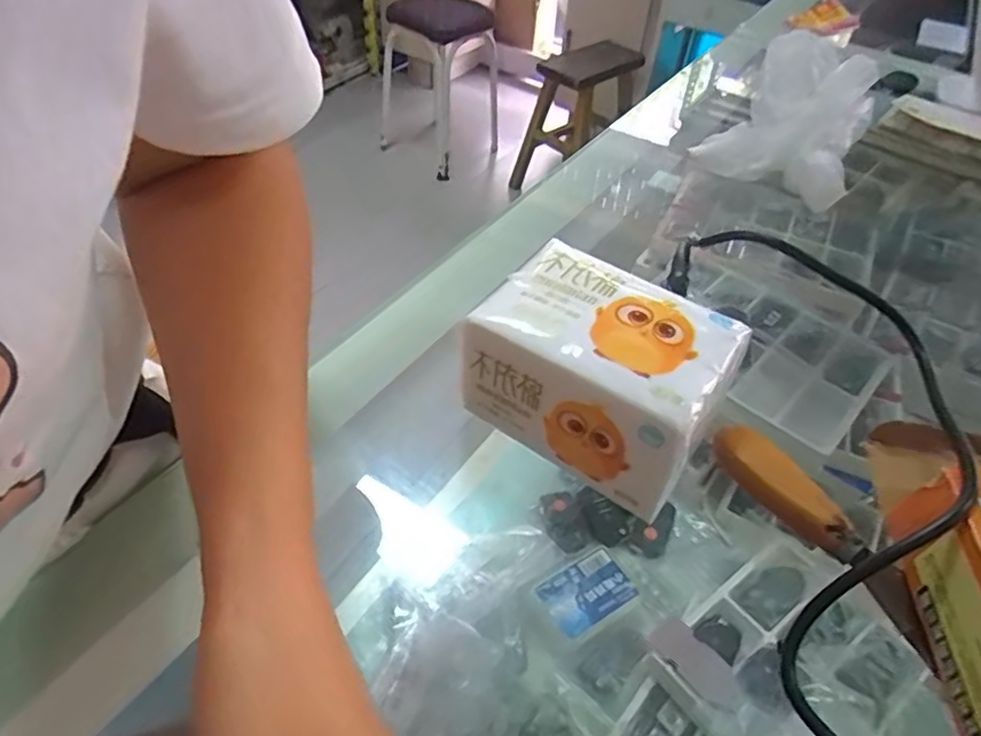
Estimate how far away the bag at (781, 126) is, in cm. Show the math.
Opposite edges: (804, 29), (746, 180)
True size: about 13.9 cm
Size in pixels = sqrt((804 - 746)^2 + (180 - 29)^2) = 162 px
Focal length: about 650 px
Depth = focal length * true size / size in pixels = 650 * 13.9 / 162 = 55.8 cm
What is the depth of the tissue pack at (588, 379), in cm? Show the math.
Opposite edges: (473, 309), (703, 436)
True size: about 13.3 cm
Size in pixels = sqrt((703 - 473)^2 + (436 - 309)^2) = 263 px
Depth = focal length * true size / size in pixels = 650 * 13.3 / 263 = 32.9 cm
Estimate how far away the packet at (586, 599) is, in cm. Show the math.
Opposite edges: (550, 621), (622, 569)
True size: about 8.0 cm
Size in pixels = sqrt((622 - 550)^2 + (621 - 569)^2) = 89 px
Depth = focal length * true size / size in pixels = 650 * 8.0 / 89 = 58.4 cm
